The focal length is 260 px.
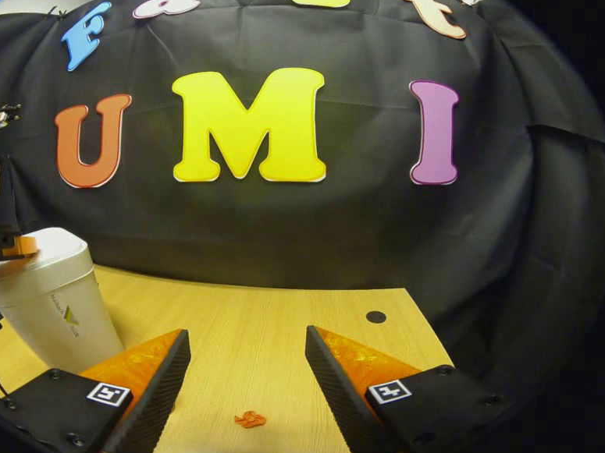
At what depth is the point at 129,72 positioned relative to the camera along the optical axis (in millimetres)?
437

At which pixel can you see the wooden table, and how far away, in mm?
(255, 323), 528 mm

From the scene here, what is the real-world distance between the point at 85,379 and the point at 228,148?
1.816 ft

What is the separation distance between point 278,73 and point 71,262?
1.967ft

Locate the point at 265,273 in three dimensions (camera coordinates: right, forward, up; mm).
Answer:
(-96, 644, -141)

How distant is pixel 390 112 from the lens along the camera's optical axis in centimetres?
51.7

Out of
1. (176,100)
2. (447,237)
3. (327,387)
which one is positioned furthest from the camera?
(447,237)

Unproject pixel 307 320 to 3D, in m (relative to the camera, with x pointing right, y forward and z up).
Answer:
(0.022, 0.559, -0.252)

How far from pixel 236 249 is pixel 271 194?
18.3 cm

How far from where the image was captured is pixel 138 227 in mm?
571

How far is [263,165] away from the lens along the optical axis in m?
0.539

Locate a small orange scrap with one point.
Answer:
(250, 419)

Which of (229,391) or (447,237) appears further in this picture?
(447,237)

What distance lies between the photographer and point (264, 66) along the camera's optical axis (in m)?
0.479

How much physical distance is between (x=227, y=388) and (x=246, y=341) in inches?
5.49

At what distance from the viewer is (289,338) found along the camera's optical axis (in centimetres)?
49.3

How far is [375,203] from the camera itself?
1.898ft

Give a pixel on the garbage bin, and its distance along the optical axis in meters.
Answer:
(48,300), 0.197 meters

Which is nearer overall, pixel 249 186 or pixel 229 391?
pixel 229 391

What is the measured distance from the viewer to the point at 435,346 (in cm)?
46.0
